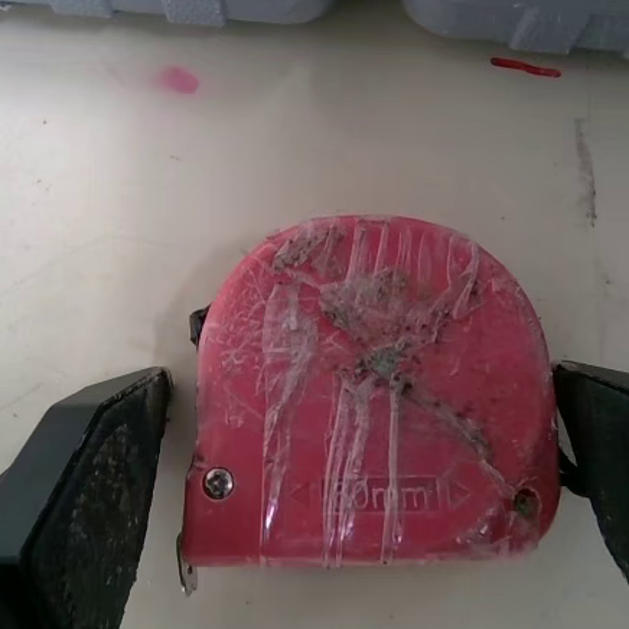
the tape measure at 374,397, width
Answer in millimetres. Digits only.

54

